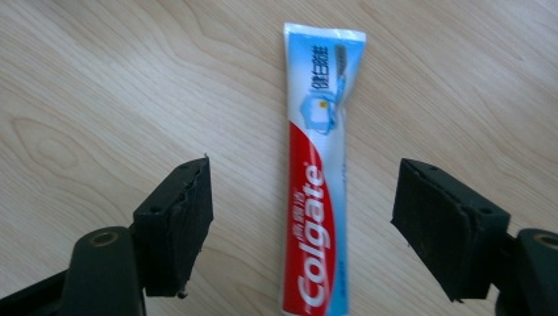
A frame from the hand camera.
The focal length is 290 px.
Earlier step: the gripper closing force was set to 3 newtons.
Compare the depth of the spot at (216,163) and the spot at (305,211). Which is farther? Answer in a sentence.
The farther one is the spot at (216,163).
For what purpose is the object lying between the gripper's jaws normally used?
It is normally used for cleaning teeth.
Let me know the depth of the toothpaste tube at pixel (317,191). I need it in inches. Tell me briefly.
6.1 in, roughly.
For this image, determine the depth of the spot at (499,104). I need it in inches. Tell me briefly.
9.1 in from the camera.
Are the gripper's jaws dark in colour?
Yes, they are.
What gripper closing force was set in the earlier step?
The gripper closing force was set to 3 newtons.
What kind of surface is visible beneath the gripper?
The surface is light-coloured with a wood-grain pattern.
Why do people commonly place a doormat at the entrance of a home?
People place a doormat there so that dirt and moisture can be wiped from shoes before entering.
